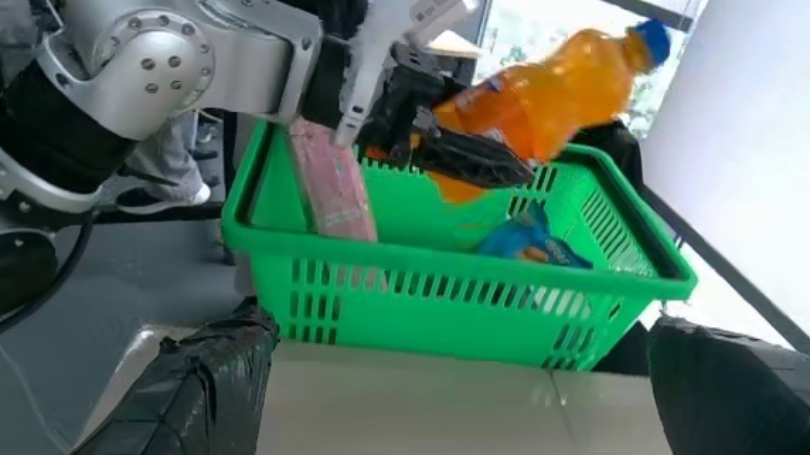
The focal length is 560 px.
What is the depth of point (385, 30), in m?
0.28
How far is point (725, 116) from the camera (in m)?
0.91
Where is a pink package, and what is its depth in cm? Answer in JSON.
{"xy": [329, 169], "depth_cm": 48.9}
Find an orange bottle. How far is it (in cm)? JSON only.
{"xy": [530, 108], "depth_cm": 30.9}
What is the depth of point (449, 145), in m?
0.30
